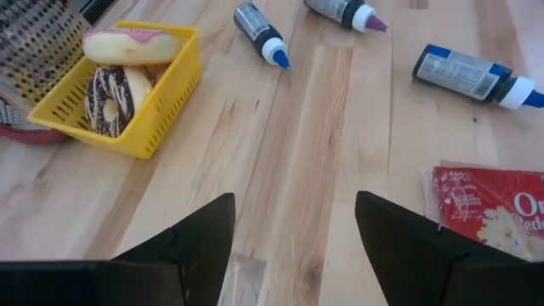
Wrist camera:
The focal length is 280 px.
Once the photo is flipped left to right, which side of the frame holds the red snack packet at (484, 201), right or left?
left
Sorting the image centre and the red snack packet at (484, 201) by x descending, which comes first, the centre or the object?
the object
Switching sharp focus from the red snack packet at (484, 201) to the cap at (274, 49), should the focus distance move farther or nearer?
farther
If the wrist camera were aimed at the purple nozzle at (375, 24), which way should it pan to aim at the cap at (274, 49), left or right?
left
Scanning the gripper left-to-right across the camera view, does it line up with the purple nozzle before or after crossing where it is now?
after
